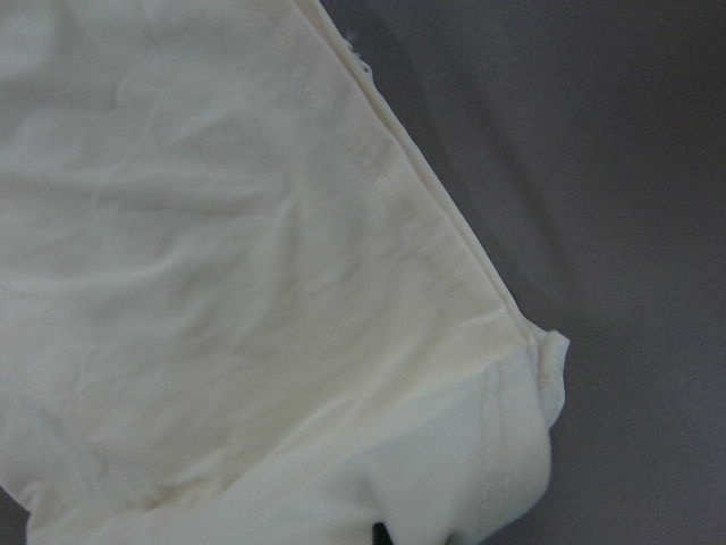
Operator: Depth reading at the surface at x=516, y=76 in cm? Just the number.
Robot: 22
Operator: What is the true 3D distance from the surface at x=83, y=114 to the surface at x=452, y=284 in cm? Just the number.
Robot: 19
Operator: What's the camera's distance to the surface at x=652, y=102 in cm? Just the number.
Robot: 21
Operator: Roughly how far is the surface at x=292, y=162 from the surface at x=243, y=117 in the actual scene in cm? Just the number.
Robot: 3
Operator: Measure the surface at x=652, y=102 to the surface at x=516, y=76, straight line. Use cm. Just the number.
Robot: 6
